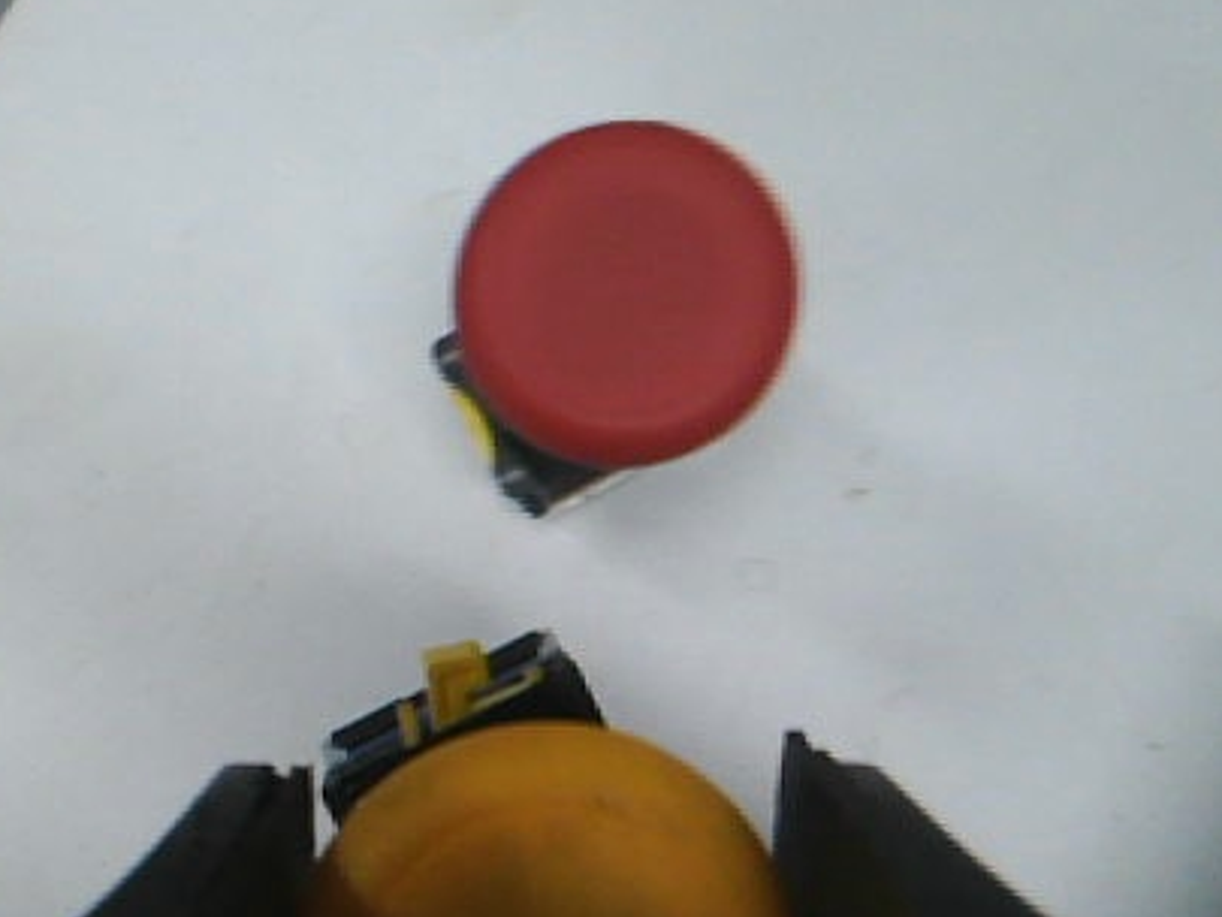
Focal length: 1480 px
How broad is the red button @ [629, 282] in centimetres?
3.6
